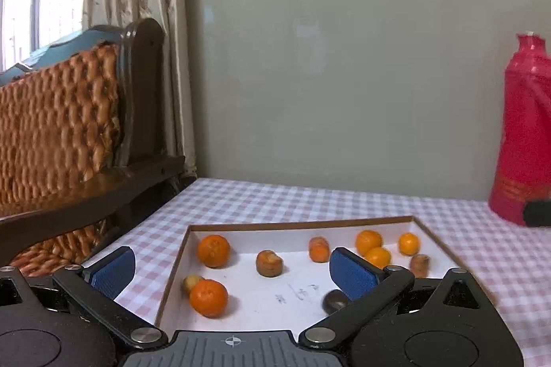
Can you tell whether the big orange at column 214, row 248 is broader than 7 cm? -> No.
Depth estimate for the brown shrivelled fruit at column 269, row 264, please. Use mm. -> ~340 mm.
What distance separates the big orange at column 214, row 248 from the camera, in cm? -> ~36.1 cm.
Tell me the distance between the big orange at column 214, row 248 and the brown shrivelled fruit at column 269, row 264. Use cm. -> ~7.1 cm.
